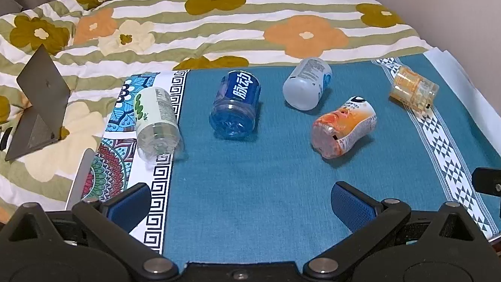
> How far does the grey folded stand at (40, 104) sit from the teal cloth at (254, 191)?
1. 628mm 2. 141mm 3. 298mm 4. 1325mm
1
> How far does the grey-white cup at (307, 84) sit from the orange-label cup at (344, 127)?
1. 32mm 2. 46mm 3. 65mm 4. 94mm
4
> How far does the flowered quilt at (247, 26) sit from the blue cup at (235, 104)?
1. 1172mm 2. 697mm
2
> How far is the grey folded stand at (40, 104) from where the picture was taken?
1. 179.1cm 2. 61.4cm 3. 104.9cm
2
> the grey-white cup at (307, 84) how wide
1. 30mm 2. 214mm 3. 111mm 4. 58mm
4
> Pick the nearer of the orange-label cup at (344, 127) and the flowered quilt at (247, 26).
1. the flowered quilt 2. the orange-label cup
2
